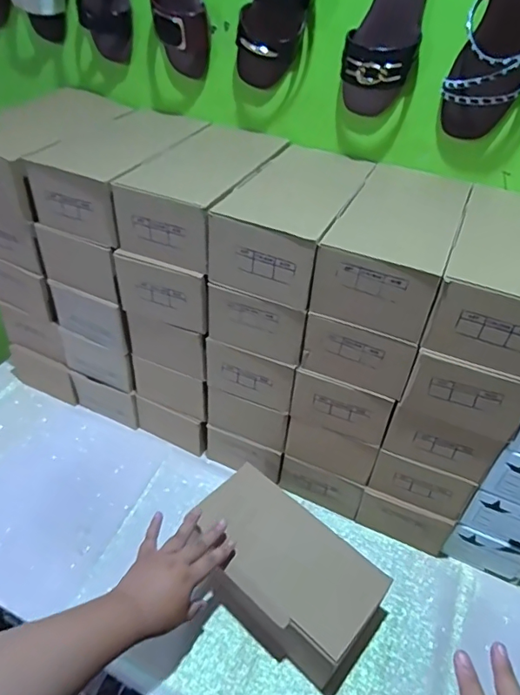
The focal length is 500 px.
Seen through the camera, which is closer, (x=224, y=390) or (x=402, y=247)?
(x=402, y=247)

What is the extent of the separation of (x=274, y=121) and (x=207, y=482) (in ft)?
2.032

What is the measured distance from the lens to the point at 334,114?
29.06 inches

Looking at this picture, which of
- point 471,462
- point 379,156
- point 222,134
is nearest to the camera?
point 471,462

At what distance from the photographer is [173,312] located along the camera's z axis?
27.86 inches

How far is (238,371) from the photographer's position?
73.6cm

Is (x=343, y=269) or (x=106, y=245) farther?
(x=106, y=245)

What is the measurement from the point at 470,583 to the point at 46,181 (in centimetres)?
87.6

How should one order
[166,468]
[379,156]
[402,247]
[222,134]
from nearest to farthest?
[402,247] → [379,156] → [222,134] → [166,468]

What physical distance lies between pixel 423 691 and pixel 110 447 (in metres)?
0.635

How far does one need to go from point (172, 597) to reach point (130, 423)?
429 mm

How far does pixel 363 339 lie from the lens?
0.615 metres

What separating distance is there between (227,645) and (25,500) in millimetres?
415

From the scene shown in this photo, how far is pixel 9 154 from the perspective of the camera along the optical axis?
675mm

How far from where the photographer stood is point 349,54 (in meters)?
0.647

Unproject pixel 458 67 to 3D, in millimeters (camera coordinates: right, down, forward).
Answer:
(257, -362, 641)

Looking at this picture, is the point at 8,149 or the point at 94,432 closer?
the point at 8,149

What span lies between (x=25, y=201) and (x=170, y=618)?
59.5cm

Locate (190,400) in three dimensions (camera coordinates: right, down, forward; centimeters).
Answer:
(-11.8, 8.9, 83.3)

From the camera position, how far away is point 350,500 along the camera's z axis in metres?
0.820

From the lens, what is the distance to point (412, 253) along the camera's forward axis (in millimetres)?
554

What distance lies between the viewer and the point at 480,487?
2.250 ft

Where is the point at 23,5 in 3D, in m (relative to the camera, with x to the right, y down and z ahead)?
(-0.374, -0.539, 0.782)
